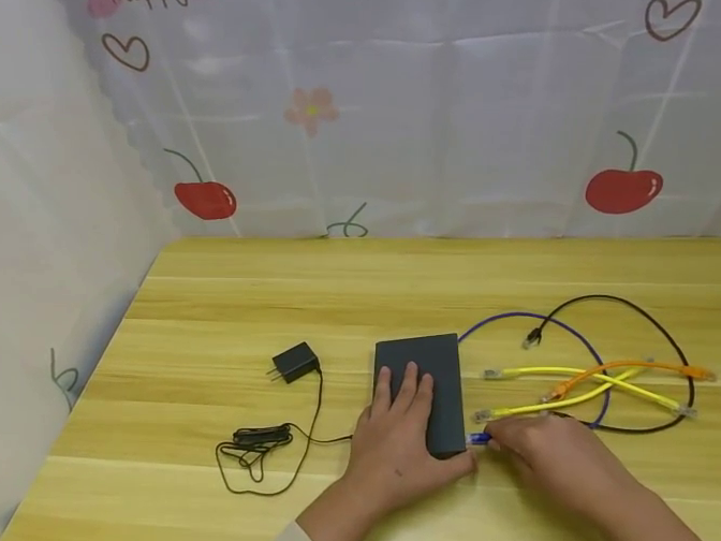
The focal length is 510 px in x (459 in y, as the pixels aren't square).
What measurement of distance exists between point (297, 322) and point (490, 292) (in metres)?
0.27

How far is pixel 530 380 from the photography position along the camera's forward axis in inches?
23.57

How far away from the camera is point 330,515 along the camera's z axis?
45.5cm

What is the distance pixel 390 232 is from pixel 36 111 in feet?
1.62

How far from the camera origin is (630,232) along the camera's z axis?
752 millimetres

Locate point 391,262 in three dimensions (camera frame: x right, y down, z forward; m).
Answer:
(0.047, -0.014, 0.776)

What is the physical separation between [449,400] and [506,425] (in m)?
0.08

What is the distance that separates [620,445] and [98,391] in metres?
0.62

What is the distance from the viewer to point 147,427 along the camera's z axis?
607 millimetres

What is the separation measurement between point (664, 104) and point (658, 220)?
0.20m

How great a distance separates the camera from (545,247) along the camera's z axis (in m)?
0.77

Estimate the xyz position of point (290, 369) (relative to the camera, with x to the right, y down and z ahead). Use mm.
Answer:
(-88, 138, 640)

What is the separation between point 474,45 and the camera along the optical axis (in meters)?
0.58

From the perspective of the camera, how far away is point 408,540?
487mm

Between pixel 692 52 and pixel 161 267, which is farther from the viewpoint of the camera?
pixel 161 267

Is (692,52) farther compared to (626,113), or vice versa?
(626,113)

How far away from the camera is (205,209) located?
0.80 meters

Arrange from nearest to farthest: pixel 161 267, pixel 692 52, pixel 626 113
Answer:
pixel 692 52 < pixel 626 113 < pixel 161 267

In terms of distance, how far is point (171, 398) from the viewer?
0.63m

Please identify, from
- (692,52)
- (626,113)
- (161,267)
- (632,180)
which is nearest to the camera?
(692,52)

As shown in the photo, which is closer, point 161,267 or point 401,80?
point 401,80

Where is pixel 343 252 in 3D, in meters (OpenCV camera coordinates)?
(-0.027, -0.032, 0.804)

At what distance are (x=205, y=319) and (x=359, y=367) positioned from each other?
0.24 meters
